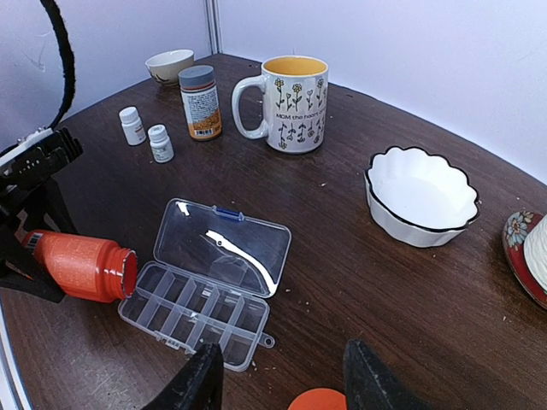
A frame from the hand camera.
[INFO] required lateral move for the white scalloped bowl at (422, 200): Right.
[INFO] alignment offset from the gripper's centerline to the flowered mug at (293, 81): Right 0.6 inches, up 3.5 inches.
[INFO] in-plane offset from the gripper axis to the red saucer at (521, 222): Right 12.6 inches, down 2.0 inches.
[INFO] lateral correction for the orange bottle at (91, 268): Left 5.6 inches.
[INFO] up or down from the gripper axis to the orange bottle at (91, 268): Down.
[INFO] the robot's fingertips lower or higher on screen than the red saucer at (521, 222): Lower.
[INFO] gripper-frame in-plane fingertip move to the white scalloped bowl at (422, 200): Right 6.9 inches, down 1.6 inches.
